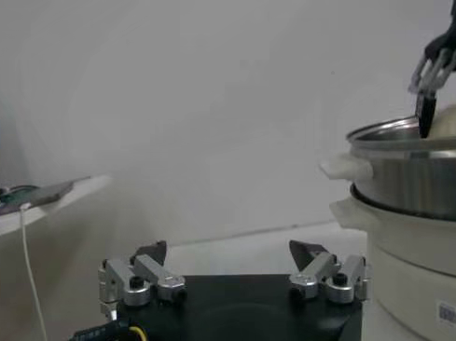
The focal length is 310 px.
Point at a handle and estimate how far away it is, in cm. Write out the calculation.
Location: (345, 167)
Edges: (320, 167), (372, 167)
Size in pixels = 372 - 320 = 52 px
Physical size ~ 5.8 cm
Depth = focal length * physical size / size in pixels = 310 * 5.8 / 52 = 34.6 cm
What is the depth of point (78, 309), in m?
0.847
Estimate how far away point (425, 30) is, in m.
0.608
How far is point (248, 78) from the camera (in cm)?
67.3
